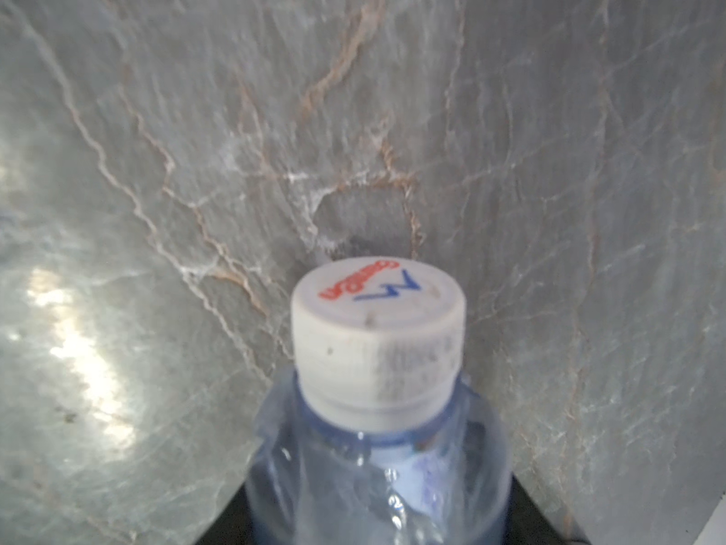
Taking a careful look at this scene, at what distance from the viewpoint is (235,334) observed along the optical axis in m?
0.083

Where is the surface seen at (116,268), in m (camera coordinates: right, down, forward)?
(-0.055, -0.001, 0.070)

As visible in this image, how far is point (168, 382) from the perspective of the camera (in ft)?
0.273

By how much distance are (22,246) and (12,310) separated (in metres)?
0.014

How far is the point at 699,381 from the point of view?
16.9cm

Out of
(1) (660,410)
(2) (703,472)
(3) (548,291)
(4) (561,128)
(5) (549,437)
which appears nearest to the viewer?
(4) (561,128)

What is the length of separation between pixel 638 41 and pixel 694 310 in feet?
0.416

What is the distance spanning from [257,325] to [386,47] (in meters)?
0.071

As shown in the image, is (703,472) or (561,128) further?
(703,472)

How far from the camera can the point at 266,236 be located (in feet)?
0.250

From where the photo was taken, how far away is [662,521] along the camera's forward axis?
0.791 ft

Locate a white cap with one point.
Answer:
(377,325)

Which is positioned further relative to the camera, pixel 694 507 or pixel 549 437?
pixel 694 507

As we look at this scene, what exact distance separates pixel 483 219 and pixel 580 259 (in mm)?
47

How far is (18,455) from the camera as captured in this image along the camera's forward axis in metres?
0.080

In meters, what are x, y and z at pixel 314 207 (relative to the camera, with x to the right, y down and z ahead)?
(-0.012, -0.015, 0.077)

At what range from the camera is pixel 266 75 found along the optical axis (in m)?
0.064

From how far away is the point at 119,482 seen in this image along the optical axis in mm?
91
